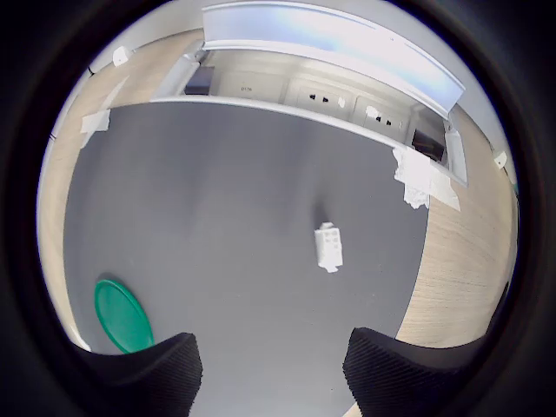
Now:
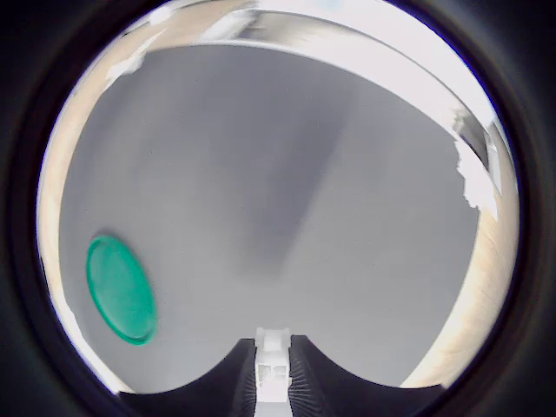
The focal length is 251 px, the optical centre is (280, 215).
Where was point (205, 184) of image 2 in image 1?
[174, 236]
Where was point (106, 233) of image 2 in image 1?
[107, 277]
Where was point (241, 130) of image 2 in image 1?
[194, 190]
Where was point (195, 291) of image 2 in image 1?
[181, 316]
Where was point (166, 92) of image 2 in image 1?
[133, 156]
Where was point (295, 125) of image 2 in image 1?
[235, 179]
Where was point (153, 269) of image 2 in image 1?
[148, 302]
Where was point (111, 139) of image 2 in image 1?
[97, 197]
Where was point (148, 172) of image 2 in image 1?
[131, 228]
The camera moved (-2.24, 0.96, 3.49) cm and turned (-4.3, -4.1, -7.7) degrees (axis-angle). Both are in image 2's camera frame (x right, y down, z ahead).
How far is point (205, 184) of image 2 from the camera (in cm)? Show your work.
In image 1: (174, 236)
Lens distortion: too large to triangulate
Depth ≈ 12.5 cm
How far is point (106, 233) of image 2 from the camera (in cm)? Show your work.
In image 1: (107, 277)
Lens distortion: too large to triangulate
Depth ≈ 12.7 cm
